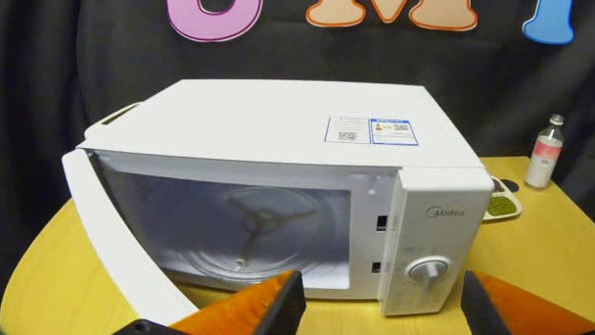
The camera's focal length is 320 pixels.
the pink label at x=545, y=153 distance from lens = 47 centimeters
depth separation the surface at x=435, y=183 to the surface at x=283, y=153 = 5 centimeters
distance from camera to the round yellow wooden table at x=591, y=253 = 33 centimeters
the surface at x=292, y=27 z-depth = 58 centimeters
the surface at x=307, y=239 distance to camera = 42 centimeters
